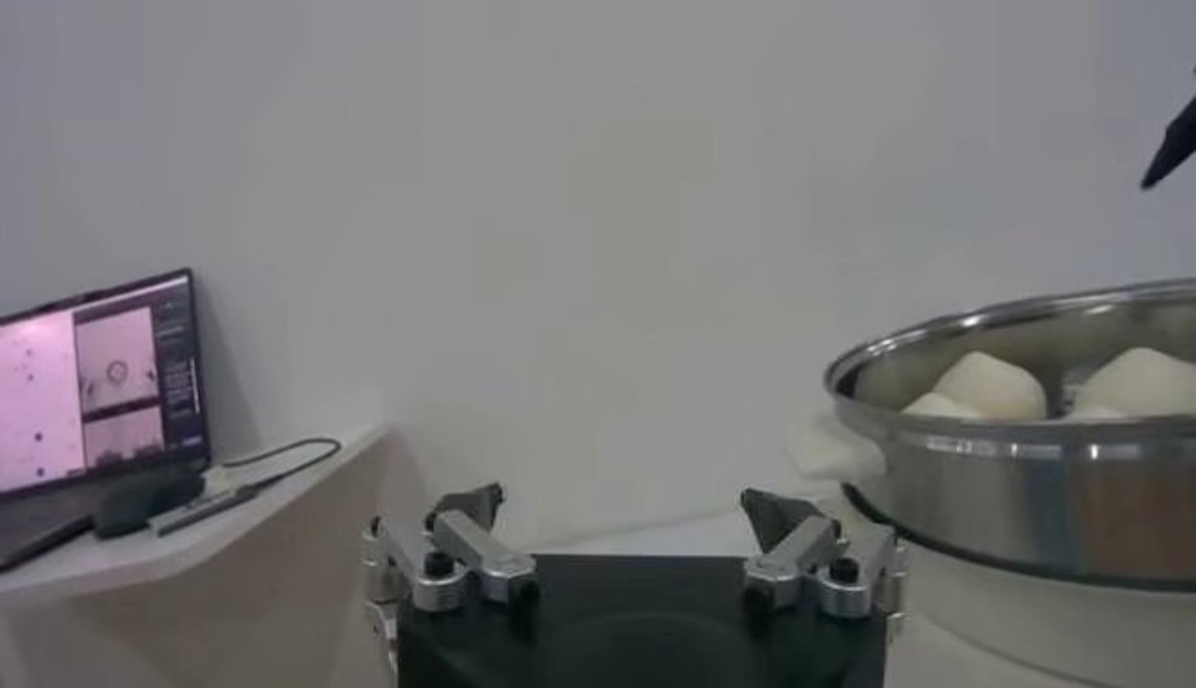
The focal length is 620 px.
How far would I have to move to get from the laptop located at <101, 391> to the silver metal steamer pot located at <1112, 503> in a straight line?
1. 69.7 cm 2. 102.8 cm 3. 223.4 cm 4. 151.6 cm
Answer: 2. 102.8 cm
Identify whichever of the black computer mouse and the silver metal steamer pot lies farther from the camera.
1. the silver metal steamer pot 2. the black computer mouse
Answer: 2. the black computer mouse
